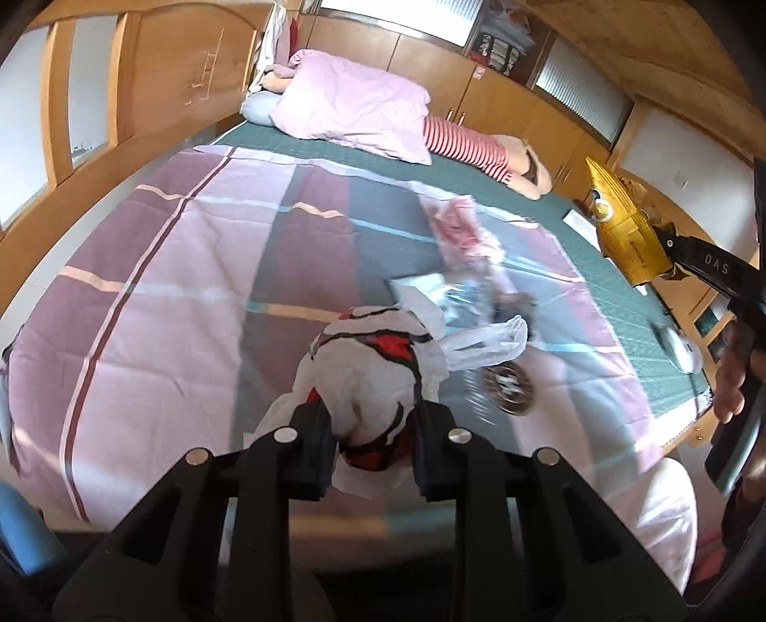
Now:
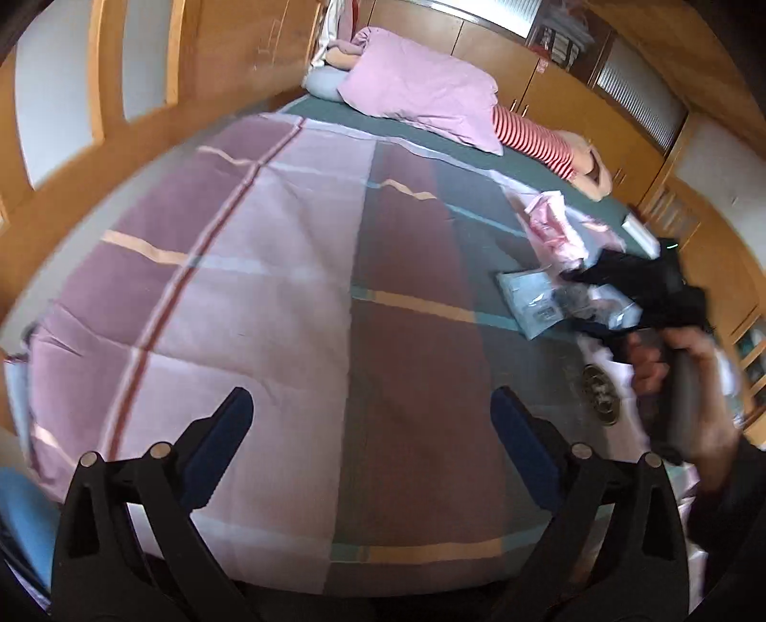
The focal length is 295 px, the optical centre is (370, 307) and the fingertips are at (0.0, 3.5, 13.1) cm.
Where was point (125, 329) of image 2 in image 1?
[79, 345]
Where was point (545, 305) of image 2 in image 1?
[435, 304]
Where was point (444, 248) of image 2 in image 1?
[343, 260]
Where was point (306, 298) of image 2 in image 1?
[211, 314]
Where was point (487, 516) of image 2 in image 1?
[362, 496]
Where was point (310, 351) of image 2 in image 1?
[211, 356]
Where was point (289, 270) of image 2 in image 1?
[200, 291]
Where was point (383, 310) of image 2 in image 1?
[275, 320]
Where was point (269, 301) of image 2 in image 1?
[182, 317]
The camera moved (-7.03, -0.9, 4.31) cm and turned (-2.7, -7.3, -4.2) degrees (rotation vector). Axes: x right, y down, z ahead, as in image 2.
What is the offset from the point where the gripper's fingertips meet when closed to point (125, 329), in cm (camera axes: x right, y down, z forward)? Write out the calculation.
Match in image 1: (79, 345)
Lens distortion: too large to triangulate
Depth ≈ 16.8 cm
Right of the camera ≈ -18.9 cm
Down from the camera ≈ 1.7 cm
Offset = (right, down, depth) - fingertips = (-18.9, 1.7, 16.8) - (0.0, 3.5, 13.1) = (-18.9, -1.8, 3.7) cm
Between the fingers? no
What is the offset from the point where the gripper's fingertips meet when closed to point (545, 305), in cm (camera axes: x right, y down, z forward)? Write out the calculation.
Match in image 1: (435, 304)
Lens distortion: too large to triangulate
Depth ≈ 28.3 cm
Right of the camera ≈ 19.1 cm
Down from the camera ≈ -0.2 cm
Offset = (right, down, depth) - fingertips = (19.1, -0.2, 28.3) - (0.0, 3.5, 13.1) = (19.1, -3.7, 15.2) cm
Between the fingers? no
